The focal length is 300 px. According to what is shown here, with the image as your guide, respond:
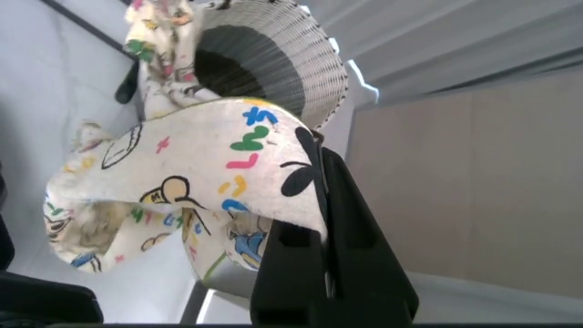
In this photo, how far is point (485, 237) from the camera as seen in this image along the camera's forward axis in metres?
0.95

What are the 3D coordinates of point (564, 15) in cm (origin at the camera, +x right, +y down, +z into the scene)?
(99.9, -54.1, 106.2)

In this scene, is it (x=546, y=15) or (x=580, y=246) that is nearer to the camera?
(x=580, y=246)

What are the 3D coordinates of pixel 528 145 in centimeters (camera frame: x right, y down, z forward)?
(80.8, -6.1, 98.5)

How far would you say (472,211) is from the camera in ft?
3.30

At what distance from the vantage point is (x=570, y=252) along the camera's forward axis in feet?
2.66

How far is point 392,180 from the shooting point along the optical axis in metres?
1.25

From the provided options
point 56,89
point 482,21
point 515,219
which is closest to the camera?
point 56,89

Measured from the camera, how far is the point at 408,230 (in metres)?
1.11

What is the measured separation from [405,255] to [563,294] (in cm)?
43.1

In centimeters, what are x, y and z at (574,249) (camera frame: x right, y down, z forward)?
(79.3, 24.1, 81.1)

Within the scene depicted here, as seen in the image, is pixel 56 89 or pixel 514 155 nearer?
pixel 56 89

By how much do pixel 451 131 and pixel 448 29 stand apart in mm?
428

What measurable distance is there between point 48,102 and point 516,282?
1371mm

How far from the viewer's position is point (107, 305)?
751 millimetres

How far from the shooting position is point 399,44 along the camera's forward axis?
134.0cm

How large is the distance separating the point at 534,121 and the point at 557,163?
17.0 cm

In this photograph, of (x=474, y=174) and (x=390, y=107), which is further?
(x=390, y=107)

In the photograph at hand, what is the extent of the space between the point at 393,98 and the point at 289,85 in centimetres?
83.0

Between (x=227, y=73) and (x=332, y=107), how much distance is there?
1.197 ft

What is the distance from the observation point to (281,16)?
2.310ft

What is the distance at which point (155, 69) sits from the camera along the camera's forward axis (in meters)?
0.46

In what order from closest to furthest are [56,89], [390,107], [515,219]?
1. [56,89]
2. [515,219]
3. [390,107]
